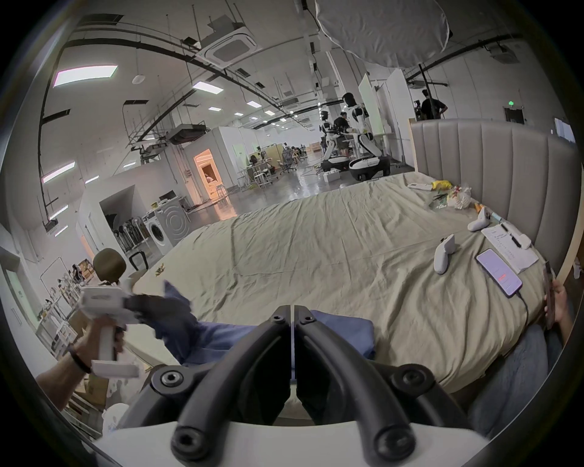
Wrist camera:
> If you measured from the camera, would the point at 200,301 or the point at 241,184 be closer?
the point at 200,301
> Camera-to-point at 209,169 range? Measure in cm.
712 cm
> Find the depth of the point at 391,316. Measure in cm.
29 cm
